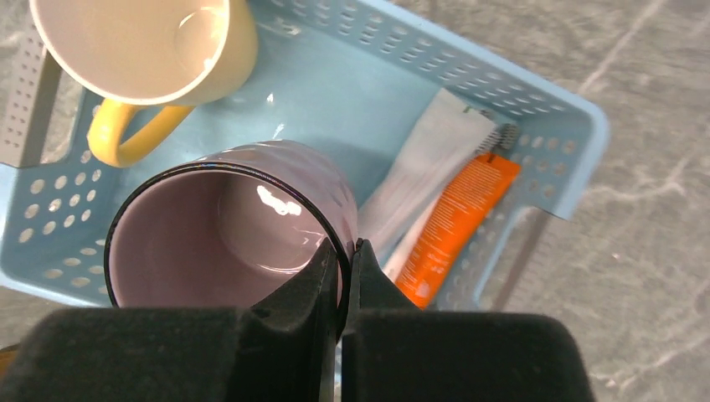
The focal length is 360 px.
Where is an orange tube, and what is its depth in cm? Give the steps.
Position in the image: (471, 194)
Opposite edges: (433, 212), (470, 236)
Apparent size = sqrt((470 - 433)**2 + (236 - 212)**2) = 44 px
Actual size ~ 3.2 cm
Distance = focal length * actual size / apparent size = 360 * 3.2 / 44 = 26.2 cm
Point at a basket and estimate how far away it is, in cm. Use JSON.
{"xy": [358, 62], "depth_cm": 26.1}
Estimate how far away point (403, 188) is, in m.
0.257
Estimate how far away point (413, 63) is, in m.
0.244
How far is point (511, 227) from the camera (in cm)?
24.8
